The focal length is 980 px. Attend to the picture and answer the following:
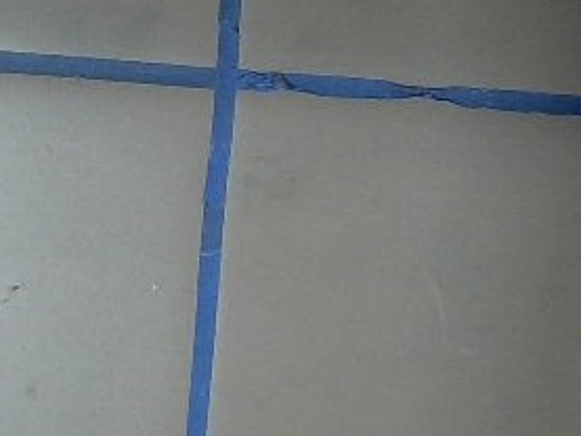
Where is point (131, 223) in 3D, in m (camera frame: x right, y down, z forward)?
(-0.077, 0.003, 0.467)

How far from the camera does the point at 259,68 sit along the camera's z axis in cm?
45.5

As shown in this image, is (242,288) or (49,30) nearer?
(49,30)

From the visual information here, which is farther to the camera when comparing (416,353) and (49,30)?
(416,353)

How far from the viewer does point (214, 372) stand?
1.588ft

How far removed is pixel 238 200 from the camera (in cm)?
46.7

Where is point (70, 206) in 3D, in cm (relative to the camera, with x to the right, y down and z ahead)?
(-10.6, -0.5, 46.4)

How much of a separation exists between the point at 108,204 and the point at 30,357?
8.6 cm

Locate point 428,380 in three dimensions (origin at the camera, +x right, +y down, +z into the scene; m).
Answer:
(0.067, 0.079, 0.489)

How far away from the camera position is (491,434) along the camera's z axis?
0.50 meters

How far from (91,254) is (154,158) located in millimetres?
56

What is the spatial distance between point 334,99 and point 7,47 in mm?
156

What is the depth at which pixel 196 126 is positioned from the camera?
1.506 ft

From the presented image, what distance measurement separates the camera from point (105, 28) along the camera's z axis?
44.8 centimetres

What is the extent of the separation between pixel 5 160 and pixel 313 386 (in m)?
0.19

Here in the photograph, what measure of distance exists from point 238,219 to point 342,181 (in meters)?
0.05

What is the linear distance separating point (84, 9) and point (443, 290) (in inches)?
8.57

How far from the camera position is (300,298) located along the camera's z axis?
1.569ft

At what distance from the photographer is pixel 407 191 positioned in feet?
1.54

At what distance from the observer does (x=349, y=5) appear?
0.45 metres
